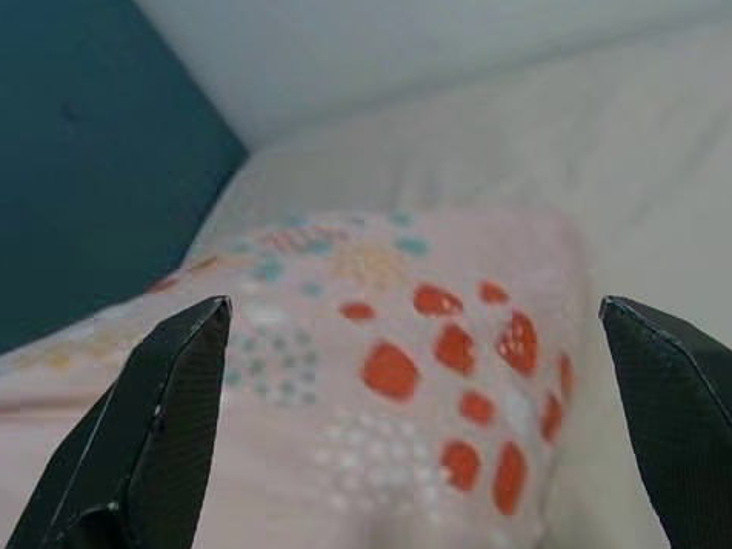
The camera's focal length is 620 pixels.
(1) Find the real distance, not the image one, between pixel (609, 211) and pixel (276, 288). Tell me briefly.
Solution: The 3D distance between pixel (609, 211) and pixel (276, 288) comes to 13.5 inches.
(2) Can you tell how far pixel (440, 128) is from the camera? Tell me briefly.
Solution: Relative to the camera, pixel (440, 128) sits at a depth of 32.5 inches.
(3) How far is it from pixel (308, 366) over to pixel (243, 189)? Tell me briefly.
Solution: As the crow flies, pixel (308, 366) to pixel (243, 189) is 26.4 inches.
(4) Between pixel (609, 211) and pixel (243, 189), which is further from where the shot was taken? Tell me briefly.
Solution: Of pixel (243, 189) and pixel (609, 211), the more remote from the camera is pixel (243, 189).
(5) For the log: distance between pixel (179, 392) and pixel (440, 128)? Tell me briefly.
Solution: The segment joining pixel (179, 392) and pixel (440, 128) has a length of 30.7 inches.
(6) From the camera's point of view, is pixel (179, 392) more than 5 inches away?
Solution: No.
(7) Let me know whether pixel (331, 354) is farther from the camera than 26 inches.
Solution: No.
